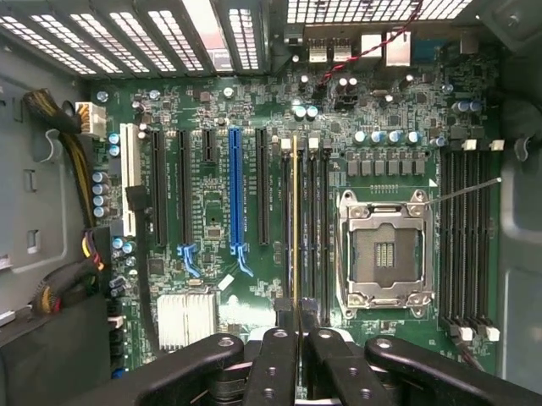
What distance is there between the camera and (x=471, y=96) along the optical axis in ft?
0.85

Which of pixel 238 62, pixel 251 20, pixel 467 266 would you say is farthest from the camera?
pixel 467 266

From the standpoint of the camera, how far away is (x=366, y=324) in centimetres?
26.8

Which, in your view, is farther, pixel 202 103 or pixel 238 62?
pixel 202 103

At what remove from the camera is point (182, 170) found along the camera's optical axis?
0.852 feet

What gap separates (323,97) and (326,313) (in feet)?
0.56

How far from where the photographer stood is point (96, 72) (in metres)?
0.25

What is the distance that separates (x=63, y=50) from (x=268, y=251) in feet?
0.64

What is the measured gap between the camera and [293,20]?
0.720 feet

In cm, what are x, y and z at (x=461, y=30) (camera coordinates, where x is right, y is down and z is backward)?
(13.4, -12.4, -23.1)

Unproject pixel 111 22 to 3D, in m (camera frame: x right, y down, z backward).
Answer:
(-0.085, -0.099, -0.176)

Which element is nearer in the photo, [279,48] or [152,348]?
[279,48]

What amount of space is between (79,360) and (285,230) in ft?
0.54

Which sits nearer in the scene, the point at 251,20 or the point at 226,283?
the point at 251,20

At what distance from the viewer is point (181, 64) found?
0.24 meters

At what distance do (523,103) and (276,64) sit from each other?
0.18 m

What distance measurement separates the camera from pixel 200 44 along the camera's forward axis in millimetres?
206

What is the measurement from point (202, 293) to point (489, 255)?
22.9 cm

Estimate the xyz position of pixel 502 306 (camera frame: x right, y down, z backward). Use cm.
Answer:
(18.4, 7.9, -26.1)

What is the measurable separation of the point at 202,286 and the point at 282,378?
197 millimetres

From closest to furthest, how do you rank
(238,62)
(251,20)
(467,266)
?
(251,20)
(238,62)
(467,266)

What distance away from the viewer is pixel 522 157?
241 millimetres

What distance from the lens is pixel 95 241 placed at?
24.6cm
